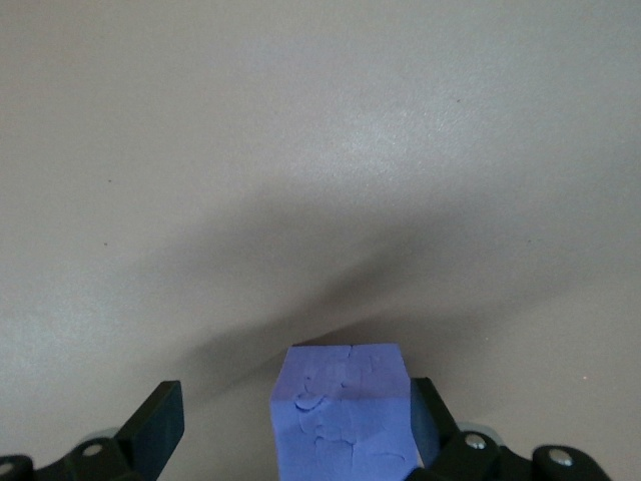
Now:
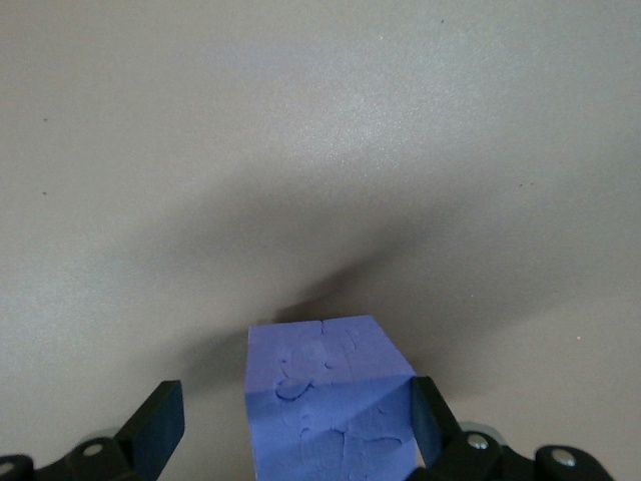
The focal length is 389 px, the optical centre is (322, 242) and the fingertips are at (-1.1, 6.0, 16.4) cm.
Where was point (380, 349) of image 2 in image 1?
[393, 374]
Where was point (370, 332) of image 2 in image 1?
[389, 359]
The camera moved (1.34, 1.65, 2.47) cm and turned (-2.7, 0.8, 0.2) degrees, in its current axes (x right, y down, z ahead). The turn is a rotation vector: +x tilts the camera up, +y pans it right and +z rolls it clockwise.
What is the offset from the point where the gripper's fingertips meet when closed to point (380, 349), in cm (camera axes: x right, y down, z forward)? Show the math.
Same point in image 1: (393, 374)
Lens distortion: small
Corrected for the turn = (393, 374) rotated by (2.7, -0.8, -0.2) degrees = (387, 353)
Parallax in x = 387 - 380 = 7 px, too small to triangulate
Estimated depth ≈ 16.0 cm
Right of the camera = (x - centre x) · depth / focal length = (380 - 322) · 16.0 / 389 = 2.4 cm
Down from the camera = (y - centre y) · depth / focal length = (349 - 242) · 16.0 / 389 = 4.4 cm
Offset = (right, down, depth) - fingertips = (2.4, 4.4, 16.0) - (-1.1, 6.0, 16.4) = (3.5, -1.6, -0.4) cm
Is that point where the fingertips would close? maybe
